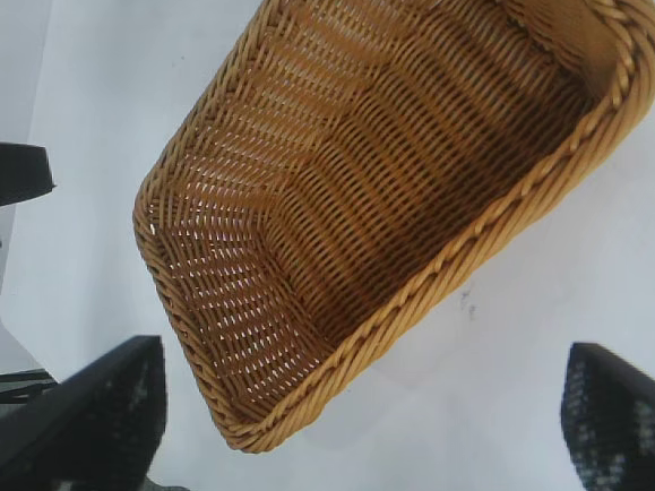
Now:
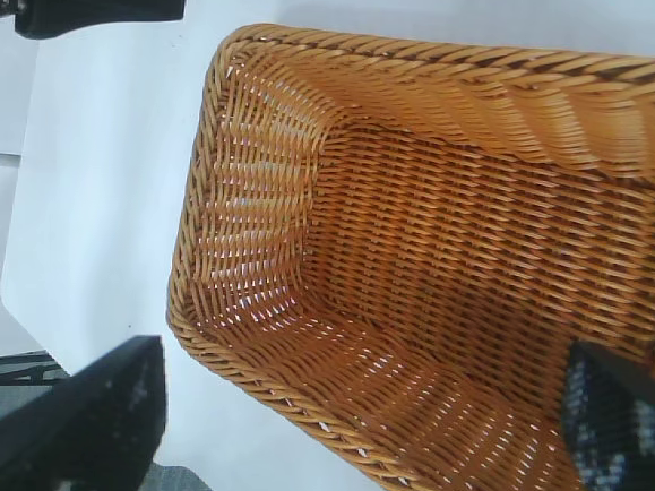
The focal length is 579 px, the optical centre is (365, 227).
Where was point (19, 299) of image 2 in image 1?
[18, 317]
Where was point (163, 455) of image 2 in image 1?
[162, 473]
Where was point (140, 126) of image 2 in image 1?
[139, 144]
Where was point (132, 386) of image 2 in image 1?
on the gripper
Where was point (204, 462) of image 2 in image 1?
[203, 480]
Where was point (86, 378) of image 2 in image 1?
on the gripper
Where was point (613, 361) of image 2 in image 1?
on the gripper
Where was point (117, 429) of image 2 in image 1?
on the gripper
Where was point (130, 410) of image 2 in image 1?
on the gripper
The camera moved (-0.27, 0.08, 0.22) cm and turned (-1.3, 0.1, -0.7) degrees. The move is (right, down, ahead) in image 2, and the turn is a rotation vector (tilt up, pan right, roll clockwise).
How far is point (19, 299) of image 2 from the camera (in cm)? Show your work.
In image 1: (18, 317)
Lens distortion: small
Without the rotation = (18, 317) rotated by (1.3, -0.1, 0.7) degrees = (17, 299)
Parallax in x = 17 - 19 = -2 px, too small to triangulate
Depth ≈ 61.1 cm
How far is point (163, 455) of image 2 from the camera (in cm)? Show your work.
In image 1: (162, 473)
Lens distortion: small
Without the rotation = (162, 473) rotated by (1.3, -0.1, 0.7) degrees = (160, 455)
Parallax in x = 160 - 163 = -3 px, too small to triangulate
Depth ≈ 46.3 cm
